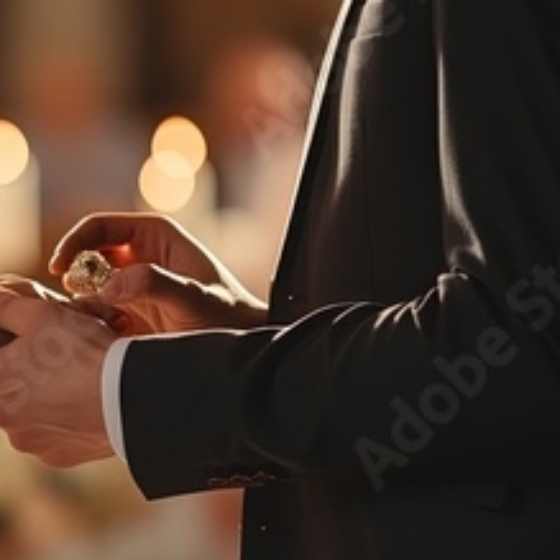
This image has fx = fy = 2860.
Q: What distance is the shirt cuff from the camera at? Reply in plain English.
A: Depth: 1.86 m.
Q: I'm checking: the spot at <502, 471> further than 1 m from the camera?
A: yes
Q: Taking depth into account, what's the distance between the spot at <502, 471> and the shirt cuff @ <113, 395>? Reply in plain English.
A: approx 0.25 m
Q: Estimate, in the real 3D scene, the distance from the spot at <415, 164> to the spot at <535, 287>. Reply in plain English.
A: That's roughly 0.14 m.
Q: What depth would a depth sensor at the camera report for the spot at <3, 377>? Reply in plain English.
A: The spot at <3, 377> sits about 2.00 m away.
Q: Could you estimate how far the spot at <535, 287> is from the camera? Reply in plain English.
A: Estimated at 1.72 m.
